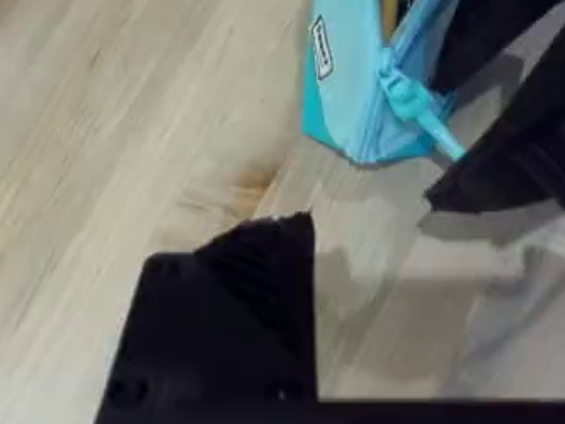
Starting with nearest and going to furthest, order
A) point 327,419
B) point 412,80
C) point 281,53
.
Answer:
point 327,419
point 412,80
point 281,53

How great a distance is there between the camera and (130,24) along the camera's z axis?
40.7 centimetres

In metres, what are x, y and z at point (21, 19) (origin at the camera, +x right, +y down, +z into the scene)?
(-0.176, -0.130, 0.423)

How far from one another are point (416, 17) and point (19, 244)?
0.898ft

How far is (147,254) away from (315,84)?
0.466ft

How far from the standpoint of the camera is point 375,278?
350mm

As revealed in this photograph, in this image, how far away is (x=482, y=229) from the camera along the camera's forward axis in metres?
0.343

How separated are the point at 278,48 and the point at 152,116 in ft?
0.295

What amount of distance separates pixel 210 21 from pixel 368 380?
24.1cm

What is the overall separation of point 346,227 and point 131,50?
0.598 ft

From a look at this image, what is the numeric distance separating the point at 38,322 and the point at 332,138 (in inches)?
8.18

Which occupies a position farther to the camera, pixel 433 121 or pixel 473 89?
pixel 473 89

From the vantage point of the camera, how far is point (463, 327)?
0.337 metres

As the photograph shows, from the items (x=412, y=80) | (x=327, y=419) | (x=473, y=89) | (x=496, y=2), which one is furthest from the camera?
(x=473, y=89)

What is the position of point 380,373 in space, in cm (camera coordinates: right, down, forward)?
(5.4, 8.8, 34.0)

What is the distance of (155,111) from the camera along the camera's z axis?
1.289 ft

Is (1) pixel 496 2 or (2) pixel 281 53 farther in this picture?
(2) pixel 281 53

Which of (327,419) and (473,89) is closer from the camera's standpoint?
(327,419)

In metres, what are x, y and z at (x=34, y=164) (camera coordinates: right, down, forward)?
(-0.156, -0.031, 0.401)

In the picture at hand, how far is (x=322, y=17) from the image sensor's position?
0.330 metres

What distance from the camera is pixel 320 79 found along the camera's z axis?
33.7 centimetres

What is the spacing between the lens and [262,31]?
1.278 feet

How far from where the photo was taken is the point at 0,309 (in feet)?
1.272
